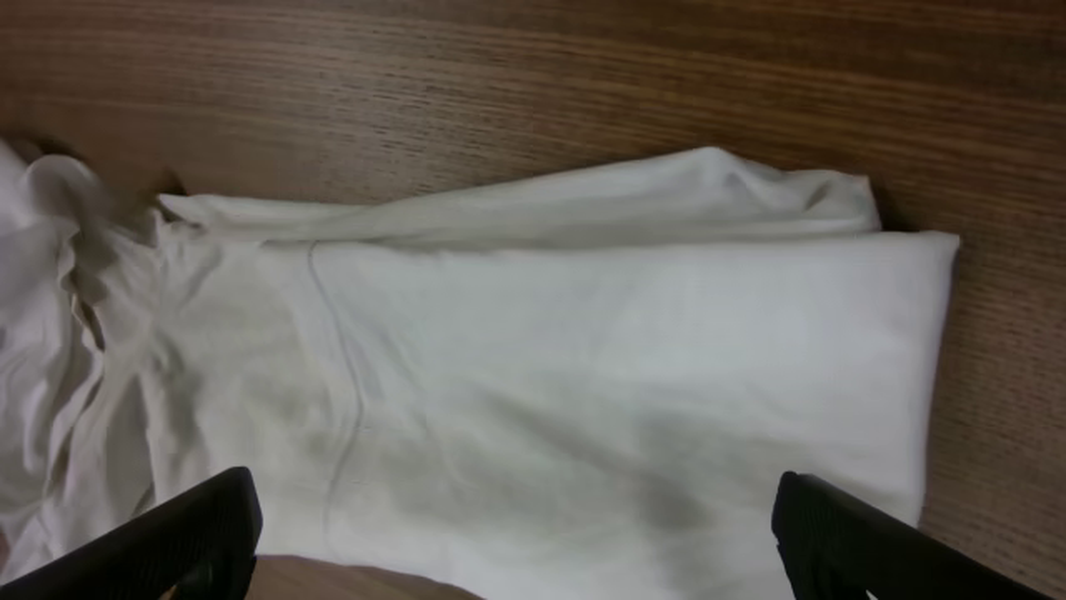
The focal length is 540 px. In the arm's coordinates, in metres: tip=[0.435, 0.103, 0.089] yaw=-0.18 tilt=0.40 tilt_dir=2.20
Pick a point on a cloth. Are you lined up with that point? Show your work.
Cloth: pixel (517, 374)
Spot straight below the gripper: (610, 360)
Error right in the image ≈ -0.033 m
Error up in the image ≈ -0.008 m
Image right, in the arm's axes = (cos(yaw), sin(yaw)) = (cos(-0.18), sin(-0.18)) = (0.984, -0.179)
Image up, in the arm's axes = (-sin(yaw), cos(yaw)) = (0.179, 0.984)
Move = error right × image right + error up × image up = -0.033 × (0.984, -0.179) + (-0.008) × (0.179, 0.984) = (-0.034, -0.002) m
New position = tip + move = (0.435, 0.103) + (-0.034, -0.002) = (0.401, 0.101) m
Length of the move = √((-0.034)² + (-0.002)²) = 0.034 m
Lined up (within 0.02 m)? 0.034 ≥ 0.02, so no
